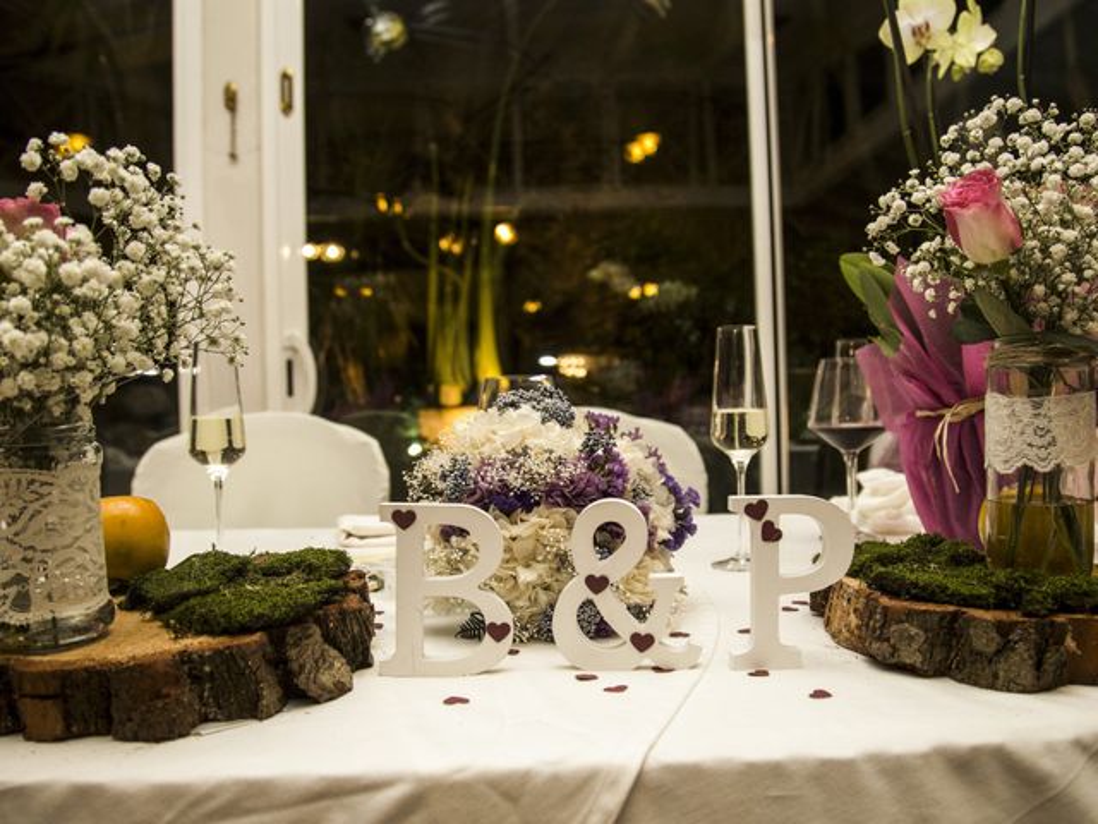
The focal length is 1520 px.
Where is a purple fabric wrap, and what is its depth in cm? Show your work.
Position in the image: (932, 390)
Edge pixels: (901, 266), (959, 538)
Apparent size = √((959 - 901)² + (538 - 266)²) = 278 px
Actual size ≈ 22.6 cm
Distance = focal length × actual size / apparent size = 1520 × 22.6 / 278 = 123.6 cm
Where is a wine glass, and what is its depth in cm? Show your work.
Position in the image: (738, 414)
Edge pixels: (738, 327), (738, 570)
Apparent size = 570 - 327 = 243 px
Actual size ≈ 22.2 cm
Distance = focal length × actual size / apparent size = 1520 × 22.2 / 243 = 138.9 cm
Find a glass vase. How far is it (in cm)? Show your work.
Position in the image: (1040, 459)
Edge pixels: (1038, 345), (1042, 570)
Apparent size = √((1042 - 1038)² + (570 - 345)²) = 225 px
Actual size ≈ 16.1 cm
Distance = focal length × actual size / apparent size = 1520 × 16.1 / 225 = 108.8 cm
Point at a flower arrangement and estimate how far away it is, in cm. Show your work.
Position in the image: (548, 500)
Edge pixels: (421, 462), (685, 538)
Apparent size = √((685 - 421)² + (538 - 462)²) = 275 px
Actual size ≈ 21.1 cm
Distance = focal length × actual size / apparent size = 1520 × 21.1 / 275 = 116.6 cm
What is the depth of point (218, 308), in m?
1.07
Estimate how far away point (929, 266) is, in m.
1.12
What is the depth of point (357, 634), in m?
1.07
